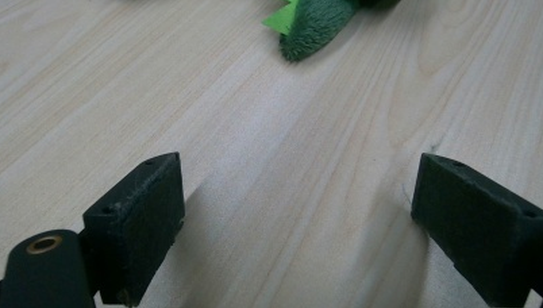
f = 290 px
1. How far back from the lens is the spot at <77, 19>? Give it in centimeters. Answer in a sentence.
The camera sees the spot at <77, 19> at a depth of 15.1 centimeters.
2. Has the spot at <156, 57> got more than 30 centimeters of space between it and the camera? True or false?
false
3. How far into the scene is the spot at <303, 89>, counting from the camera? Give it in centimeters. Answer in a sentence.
The spot at <303, 89> is at a depth of 12.9 centimeters.
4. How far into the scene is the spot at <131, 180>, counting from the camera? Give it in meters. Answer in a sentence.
The spot at <131, 180> lies at roughly 0.071 meters from the camera.
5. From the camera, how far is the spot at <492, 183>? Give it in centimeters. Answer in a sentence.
The z-distance from the camera to the spot at <492, 183> is 6.7 centimeters.
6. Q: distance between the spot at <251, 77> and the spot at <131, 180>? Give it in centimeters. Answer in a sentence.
The spot at <251, 77> and the spot at <131, 180> are 7.8 centimeters apart.
